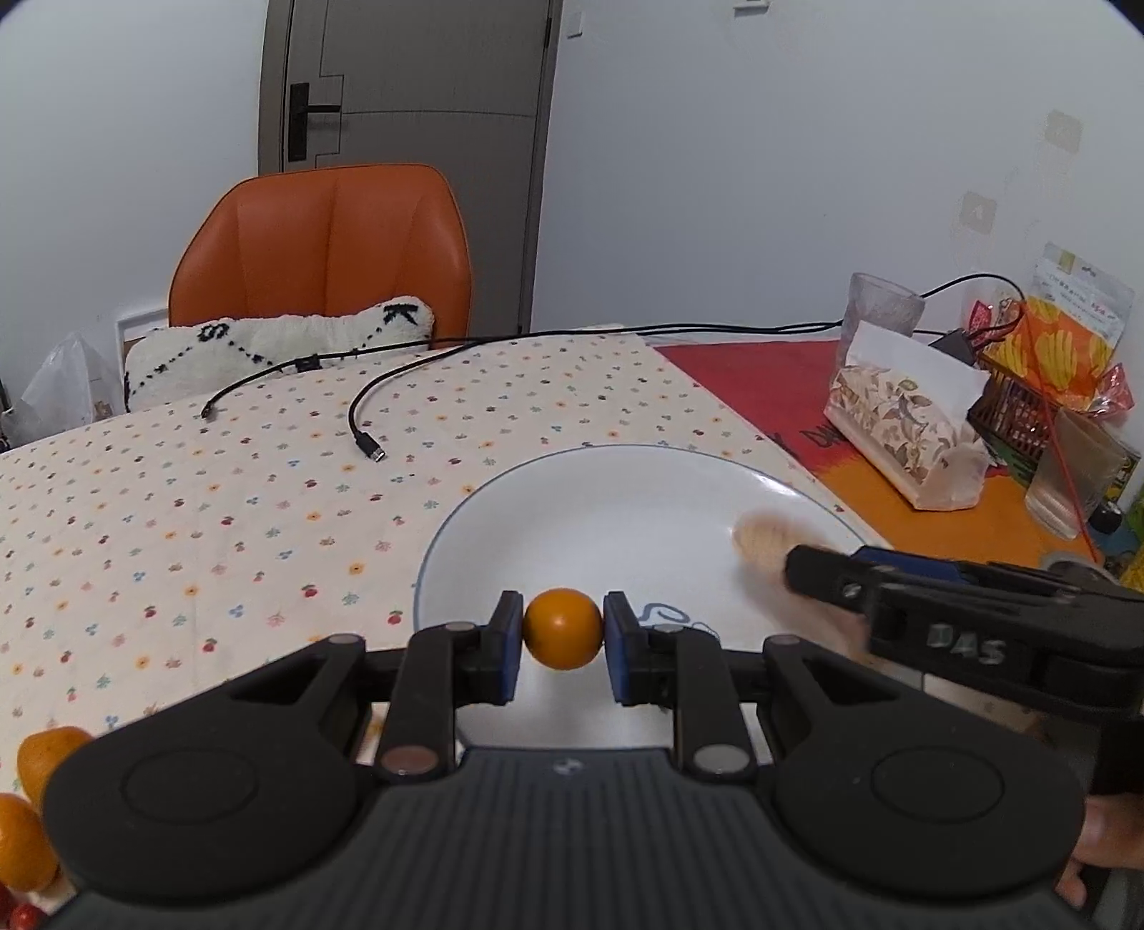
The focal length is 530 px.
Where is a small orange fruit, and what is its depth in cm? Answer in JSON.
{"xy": [562, 618], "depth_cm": 14.1}
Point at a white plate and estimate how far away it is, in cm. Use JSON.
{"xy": [641, 521], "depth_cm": 26.8}
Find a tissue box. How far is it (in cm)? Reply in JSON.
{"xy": [935, 460], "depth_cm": 30.8}
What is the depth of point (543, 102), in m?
1.389
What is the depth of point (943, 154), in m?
0.527
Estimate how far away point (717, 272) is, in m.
1.031
